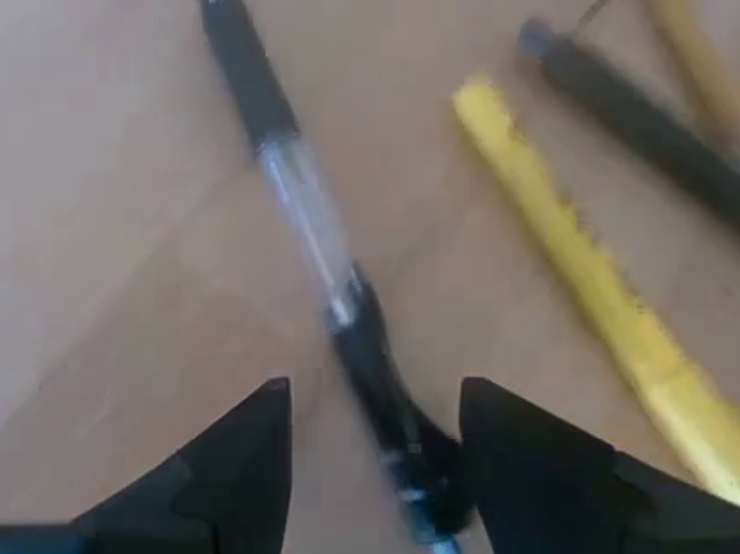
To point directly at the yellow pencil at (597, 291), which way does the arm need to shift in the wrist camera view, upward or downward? It's up.
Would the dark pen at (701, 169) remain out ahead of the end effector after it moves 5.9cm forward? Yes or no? No.
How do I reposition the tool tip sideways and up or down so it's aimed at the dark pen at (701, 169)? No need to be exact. Roughly 7cm right and 4cm up.
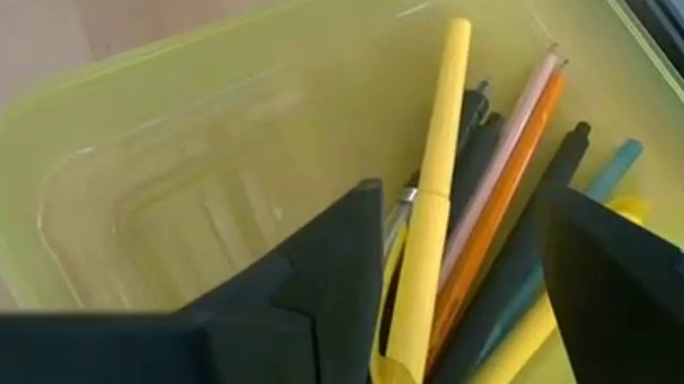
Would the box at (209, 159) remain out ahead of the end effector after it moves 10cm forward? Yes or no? No.
